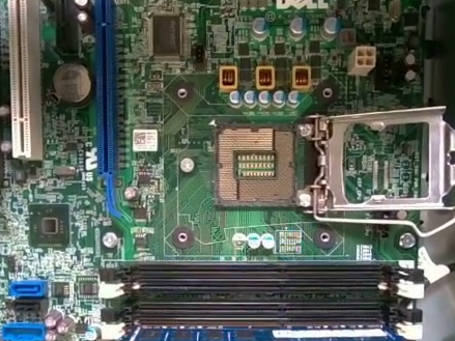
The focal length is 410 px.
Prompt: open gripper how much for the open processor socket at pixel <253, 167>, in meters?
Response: 0.039 m

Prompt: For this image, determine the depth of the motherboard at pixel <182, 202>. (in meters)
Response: 0.216 m

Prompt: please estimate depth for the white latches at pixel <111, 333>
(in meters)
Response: 0.204 m

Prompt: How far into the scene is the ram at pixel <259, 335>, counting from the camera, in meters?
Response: 0.196 m

